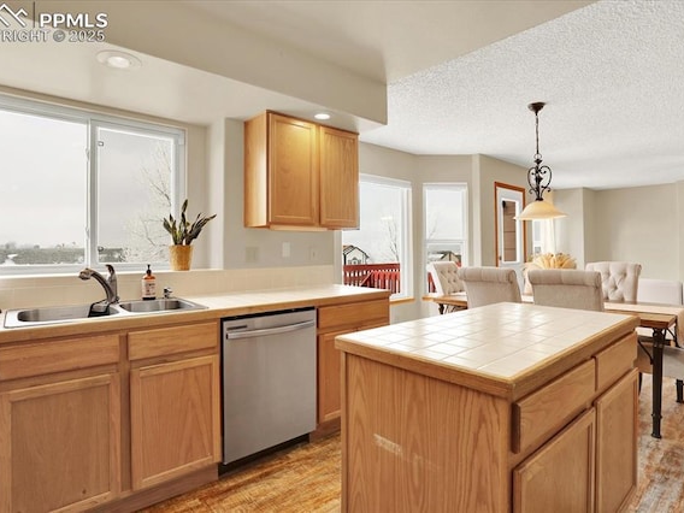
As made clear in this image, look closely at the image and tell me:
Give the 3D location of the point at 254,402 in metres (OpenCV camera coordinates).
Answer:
(-0.49, 0.83, 2.28)

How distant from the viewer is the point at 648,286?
436 cm

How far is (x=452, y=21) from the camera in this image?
2137 mm

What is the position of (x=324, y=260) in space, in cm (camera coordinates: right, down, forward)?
(-15, 4, 352)

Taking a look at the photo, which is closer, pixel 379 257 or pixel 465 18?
pixel 465 18

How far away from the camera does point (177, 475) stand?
200cm

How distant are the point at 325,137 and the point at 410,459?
2449mm

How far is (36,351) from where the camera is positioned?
5.38 ft

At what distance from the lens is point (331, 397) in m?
2.66

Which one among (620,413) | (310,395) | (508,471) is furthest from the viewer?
(310,395)

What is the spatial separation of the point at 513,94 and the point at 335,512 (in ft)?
10.5

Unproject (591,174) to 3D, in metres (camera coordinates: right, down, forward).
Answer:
(4.14, -1.37, 6.68)

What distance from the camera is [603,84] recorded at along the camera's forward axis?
3063 mm

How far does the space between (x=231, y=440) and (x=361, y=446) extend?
115 centimetres

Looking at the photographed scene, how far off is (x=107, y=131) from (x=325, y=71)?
1.52 metres

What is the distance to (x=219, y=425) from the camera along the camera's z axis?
214cm

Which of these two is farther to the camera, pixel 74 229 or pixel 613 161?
pixel 613 161

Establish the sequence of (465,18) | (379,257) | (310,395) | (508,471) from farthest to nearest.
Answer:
(379,257) → (310,395) → (465,18) → (508,471)

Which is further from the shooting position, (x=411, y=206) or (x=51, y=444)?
(x=411, y=206)

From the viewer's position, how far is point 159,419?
1947mm

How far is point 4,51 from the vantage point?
75.5 inches

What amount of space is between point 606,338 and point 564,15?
167cm

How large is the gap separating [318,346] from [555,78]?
2.58m
